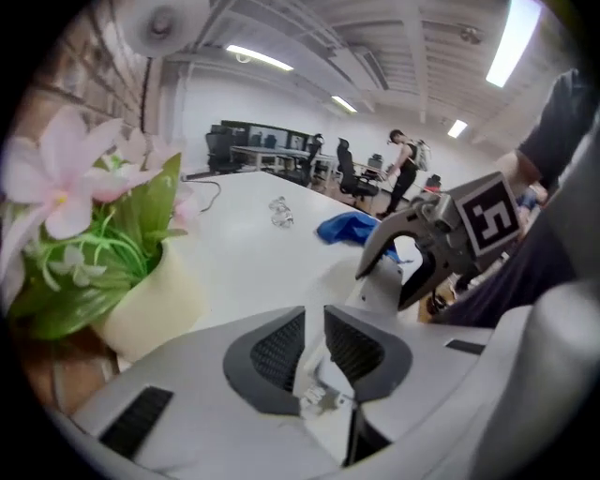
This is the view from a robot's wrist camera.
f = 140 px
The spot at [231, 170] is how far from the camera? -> 213.9cm
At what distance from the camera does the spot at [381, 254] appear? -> 16.5cm
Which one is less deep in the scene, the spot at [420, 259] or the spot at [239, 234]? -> the spot at [239, 234]
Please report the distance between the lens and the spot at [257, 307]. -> 14.8cm
